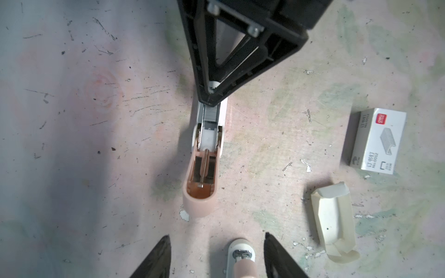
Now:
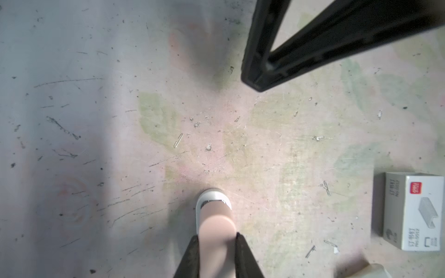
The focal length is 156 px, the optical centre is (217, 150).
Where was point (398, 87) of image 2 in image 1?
[385, 39]
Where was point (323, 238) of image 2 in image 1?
[300, 158]
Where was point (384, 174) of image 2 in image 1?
[359, 112]
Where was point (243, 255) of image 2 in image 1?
on the gripper
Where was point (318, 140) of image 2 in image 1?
[308, 73]
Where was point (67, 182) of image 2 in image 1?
[102, 74]
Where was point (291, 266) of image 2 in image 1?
[270, 175]
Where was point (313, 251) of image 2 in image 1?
[290, 166]
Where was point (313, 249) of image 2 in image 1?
[290, 164]
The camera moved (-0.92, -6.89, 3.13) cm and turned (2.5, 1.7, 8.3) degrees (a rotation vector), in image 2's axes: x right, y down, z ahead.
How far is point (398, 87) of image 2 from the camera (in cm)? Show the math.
Same point in image 1: (385, 39)
Lens distortion: small, but non-square pixels can throw off triangulation
Estimated depth: about 13.4 cm
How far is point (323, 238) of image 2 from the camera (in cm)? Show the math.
Same point in image 1: (300, 158)
Lens distortion: small, but non-square pixels can throw off triangulation
Estimated depth: about 13.5 cm
